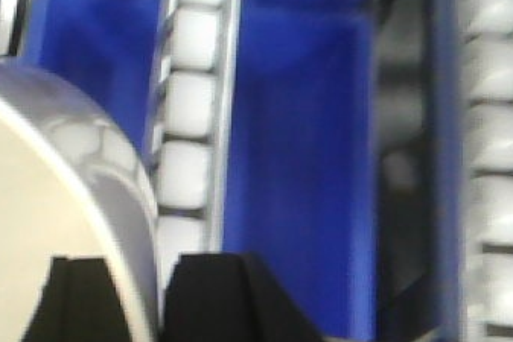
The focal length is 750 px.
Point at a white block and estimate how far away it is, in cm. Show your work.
Position in the image: (186, 160)
Opposite edges: (179, 209), (187, 141)
Size in pixels = sqrt((187 - 179)^2 + (209 - 141)^2) = 68 px
Physical size ≈ 3.3 cm
Distance from the camera = focal length * physical size / size in pixels = 750 * 3.3 / 68 = 36.4 cm
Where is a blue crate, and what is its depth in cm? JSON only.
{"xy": [300, 167], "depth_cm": 85.7}
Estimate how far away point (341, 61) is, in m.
0.816
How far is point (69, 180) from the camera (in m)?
0.095
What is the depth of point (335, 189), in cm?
78.2
